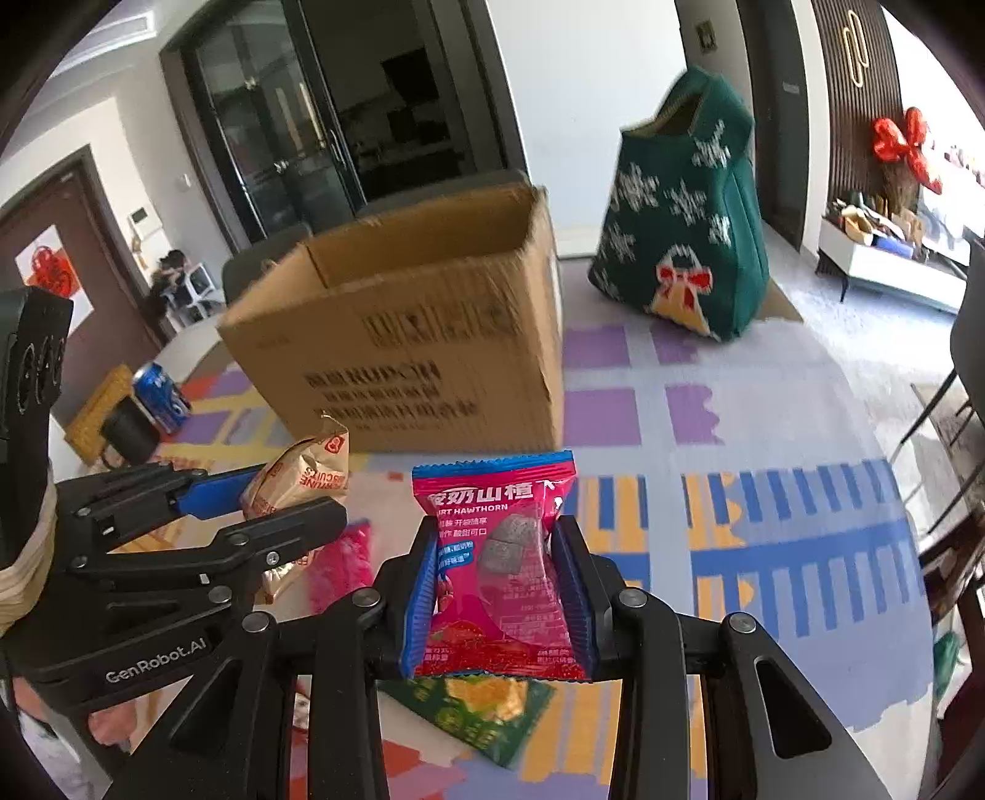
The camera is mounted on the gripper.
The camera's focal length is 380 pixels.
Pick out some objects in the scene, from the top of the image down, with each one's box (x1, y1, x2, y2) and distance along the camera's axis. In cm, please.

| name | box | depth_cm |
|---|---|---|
| green felt bag | [589, 67, 769, 340] | 26.3 |
| gray chair | [356, 169, 528, 218] | 63.3 |
| brown cardboard box | [220, 184, 563, 452] | 19.3 |
| gray chair | [222, 222, 312, 306] | 81.9 |
| green snack packet | [379, 675, 555, 767] | 15.0 |

